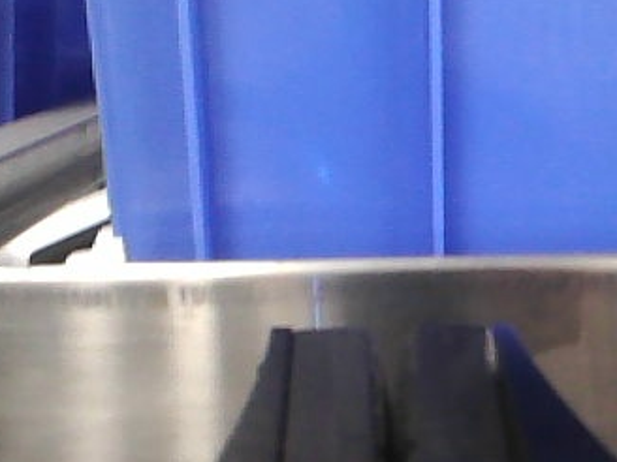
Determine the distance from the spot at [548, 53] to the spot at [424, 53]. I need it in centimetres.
around 3 cm
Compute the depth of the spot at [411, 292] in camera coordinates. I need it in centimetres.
around 24 cm
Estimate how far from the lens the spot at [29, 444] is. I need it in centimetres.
around 25 cm
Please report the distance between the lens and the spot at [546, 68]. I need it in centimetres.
around 24 cm
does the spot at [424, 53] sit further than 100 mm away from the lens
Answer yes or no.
yes
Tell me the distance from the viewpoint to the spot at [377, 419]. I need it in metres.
around 0.10 m
